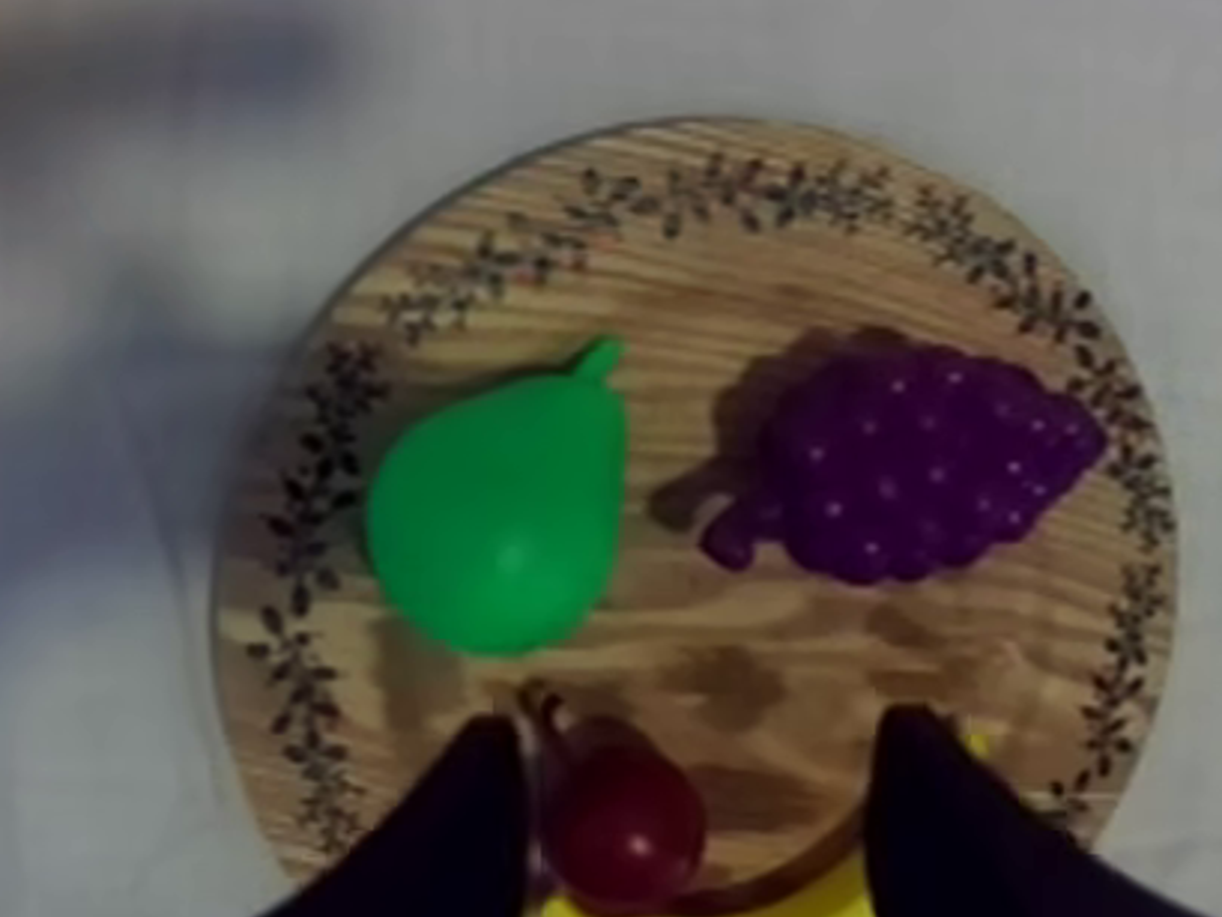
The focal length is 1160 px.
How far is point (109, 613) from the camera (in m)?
0.325
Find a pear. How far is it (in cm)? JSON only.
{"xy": [491, 515], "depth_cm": 29.5}
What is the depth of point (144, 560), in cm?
32.6
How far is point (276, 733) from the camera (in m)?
0.338
